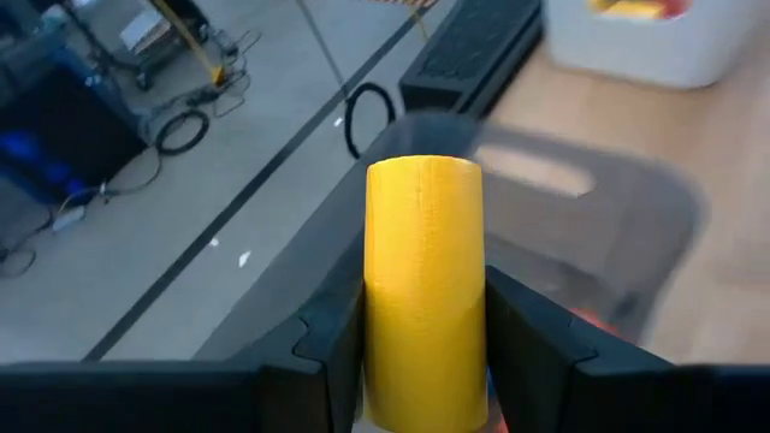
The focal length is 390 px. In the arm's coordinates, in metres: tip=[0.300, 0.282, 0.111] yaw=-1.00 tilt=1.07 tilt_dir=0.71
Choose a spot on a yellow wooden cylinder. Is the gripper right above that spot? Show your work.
Yellow wooden cylinder: at (424, 289)
Spot straight below the gripper: (424, 288)
Error right in the image ≈ 0.004 m
Error up in the image ≈ -0.013 m
Image right, in the arm's axes = (cos(yaw), sin(yaw)) = (cos(-1.00), sin(-1.00)) = (0.540, -0.841)
Image up, in the arm's axes = (-sin(yaw), cos(yaw)) = (0.841, 0.540)
Move = error right × image right + error up × image up = 0.004 × (0.540, -0.841) + (-0.013) × (0.841, 0.540) = (-0.009, -0.010) m
Target = tip + move = (0.300, 0.282) + (-0.009, -0.010) = (0.291, 0.272) m
Distance to move = √((-0.009)² + (-0.010)²) = 0.013 m
Lined up (within 0.02 m)? 0.013 < 0.02, so yes
